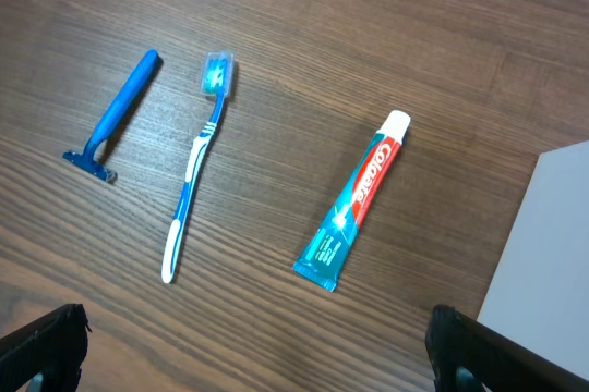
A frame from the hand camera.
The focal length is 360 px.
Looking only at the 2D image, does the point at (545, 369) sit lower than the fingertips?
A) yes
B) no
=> A) yes
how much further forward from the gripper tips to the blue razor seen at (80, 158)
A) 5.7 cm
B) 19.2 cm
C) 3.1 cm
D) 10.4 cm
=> B) 19.2 cm
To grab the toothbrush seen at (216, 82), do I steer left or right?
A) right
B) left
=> B) left
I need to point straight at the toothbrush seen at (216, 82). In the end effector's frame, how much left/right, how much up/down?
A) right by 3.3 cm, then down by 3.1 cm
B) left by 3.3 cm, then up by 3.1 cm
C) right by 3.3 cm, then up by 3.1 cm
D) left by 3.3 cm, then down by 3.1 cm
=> B) left by 3.3 cm, then up by 3.1 cm
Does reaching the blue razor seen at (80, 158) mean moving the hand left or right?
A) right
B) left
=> B) left
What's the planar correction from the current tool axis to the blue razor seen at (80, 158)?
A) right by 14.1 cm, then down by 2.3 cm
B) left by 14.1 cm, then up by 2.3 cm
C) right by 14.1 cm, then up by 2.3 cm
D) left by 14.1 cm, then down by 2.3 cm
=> D) left by 14.1 cm, then down by 2.3 cm
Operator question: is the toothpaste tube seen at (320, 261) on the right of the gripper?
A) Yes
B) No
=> A) Yes
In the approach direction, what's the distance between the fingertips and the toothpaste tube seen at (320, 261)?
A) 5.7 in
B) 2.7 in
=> A) 5.7 in
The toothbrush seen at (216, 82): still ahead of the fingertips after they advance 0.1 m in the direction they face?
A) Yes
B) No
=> A) Yes
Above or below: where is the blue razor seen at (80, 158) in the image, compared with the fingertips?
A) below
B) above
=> B) above
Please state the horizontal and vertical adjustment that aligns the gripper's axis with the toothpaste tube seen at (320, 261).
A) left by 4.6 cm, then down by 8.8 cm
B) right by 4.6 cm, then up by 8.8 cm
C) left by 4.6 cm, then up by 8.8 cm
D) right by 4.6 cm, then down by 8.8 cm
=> D) right by 4.6 cm, then down by 8.8 cm
